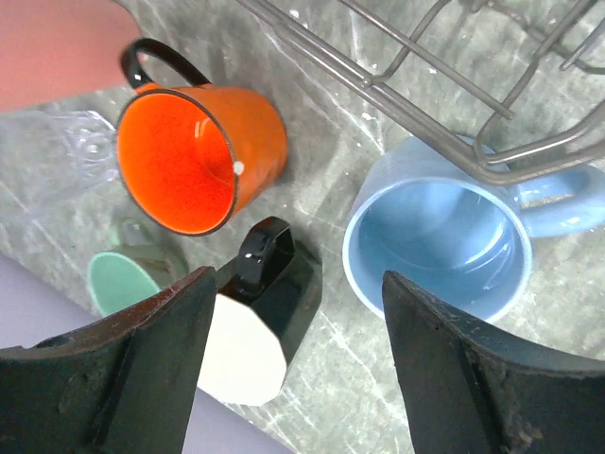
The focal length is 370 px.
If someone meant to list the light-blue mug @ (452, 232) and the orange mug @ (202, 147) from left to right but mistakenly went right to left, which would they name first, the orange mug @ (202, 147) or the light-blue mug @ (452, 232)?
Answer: The light-blue mug
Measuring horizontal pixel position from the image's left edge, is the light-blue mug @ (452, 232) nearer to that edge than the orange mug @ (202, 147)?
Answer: No
